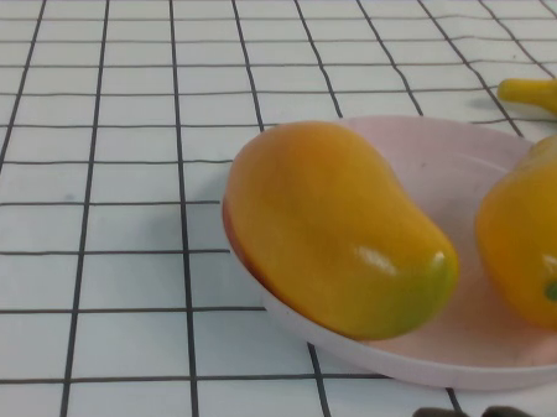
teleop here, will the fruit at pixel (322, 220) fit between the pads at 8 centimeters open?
yes

